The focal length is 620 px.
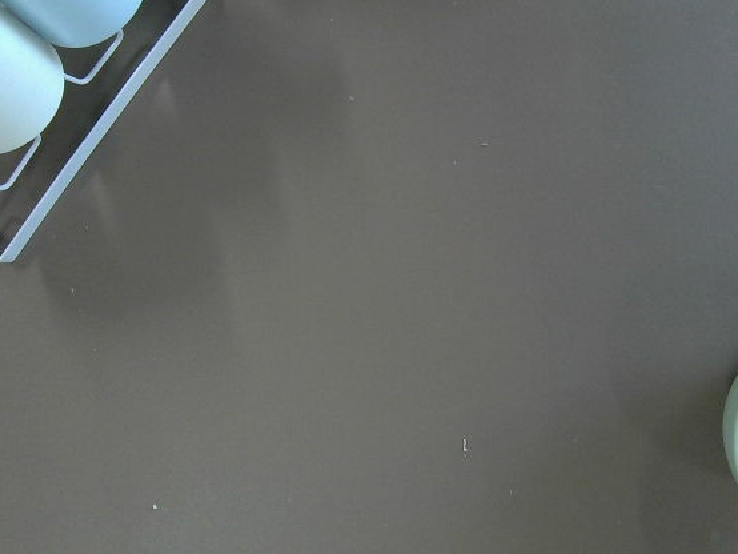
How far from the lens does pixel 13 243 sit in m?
0.414

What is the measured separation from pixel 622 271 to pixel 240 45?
11.14 inches

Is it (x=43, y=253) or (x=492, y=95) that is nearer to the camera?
(x=492, y=95)

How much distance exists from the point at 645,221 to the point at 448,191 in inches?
4.90

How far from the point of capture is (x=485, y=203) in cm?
39.0

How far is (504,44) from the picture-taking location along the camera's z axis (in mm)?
387

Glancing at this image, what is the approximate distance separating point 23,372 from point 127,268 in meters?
0.099

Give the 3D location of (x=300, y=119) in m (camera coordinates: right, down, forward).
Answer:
(-0.044, -0.102, 0.399)

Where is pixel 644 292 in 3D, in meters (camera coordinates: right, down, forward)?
(0.172, 0.010, 0.383)

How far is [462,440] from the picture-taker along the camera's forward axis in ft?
1.291

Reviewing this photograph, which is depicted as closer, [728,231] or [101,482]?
[728,231]

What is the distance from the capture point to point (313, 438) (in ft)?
1.318

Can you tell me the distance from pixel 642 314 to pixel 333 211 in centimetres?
20.5

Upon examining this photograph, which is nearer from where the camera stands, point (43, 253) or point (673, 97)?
point (673, 97)

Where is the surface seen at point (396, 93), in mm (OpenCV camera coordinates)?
(17, -117, 393)

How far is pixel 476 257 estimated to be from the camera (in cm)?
39.1

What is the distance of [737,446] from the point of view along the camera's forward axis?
340mm

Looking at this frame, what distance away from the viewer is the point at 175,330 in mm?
408

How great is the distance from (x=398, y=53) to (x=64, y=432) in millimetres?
329

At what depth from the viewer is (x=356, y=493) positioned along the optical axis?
1.312 feet

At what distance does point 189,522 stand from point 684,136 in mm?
400
